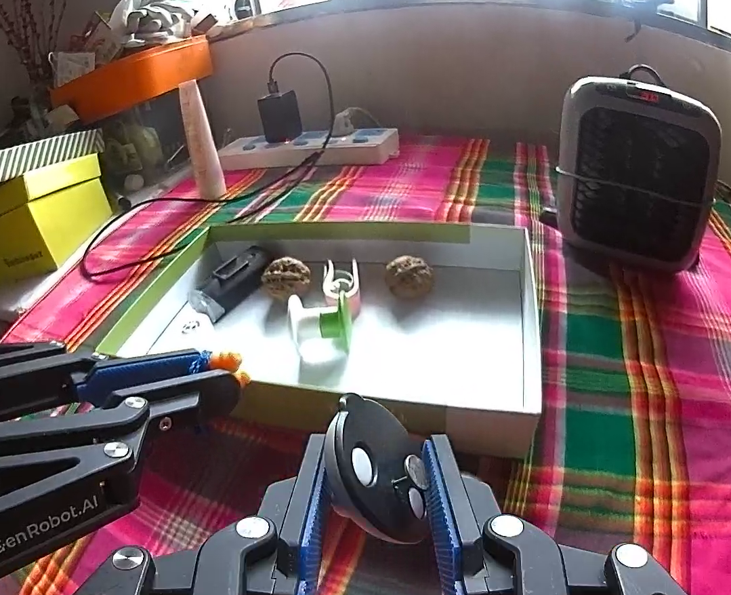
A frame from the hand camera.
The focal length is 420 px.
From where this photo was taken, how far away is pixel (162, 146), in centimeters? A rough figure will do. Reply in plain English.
Pixel (162, 146) has a depth from the camera of 58 cm.
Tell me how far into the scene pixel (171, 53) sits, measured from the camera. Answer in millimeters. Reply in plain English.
Pixel (171, 53) appears at a camera distance of 495 mm.
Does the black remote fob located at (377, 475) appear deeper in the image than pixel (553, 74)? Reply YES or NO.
NO
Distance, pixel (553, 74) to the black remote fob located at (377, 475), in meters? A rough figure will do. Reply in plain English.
Measured point to point, pixel (553, 74) and the black remote fob located at (377, 475) are 0.58 m apart.
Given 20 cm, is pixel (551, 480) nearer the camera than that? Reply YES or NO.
YES
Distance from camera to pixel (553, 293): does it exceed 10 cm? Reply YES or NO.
YES
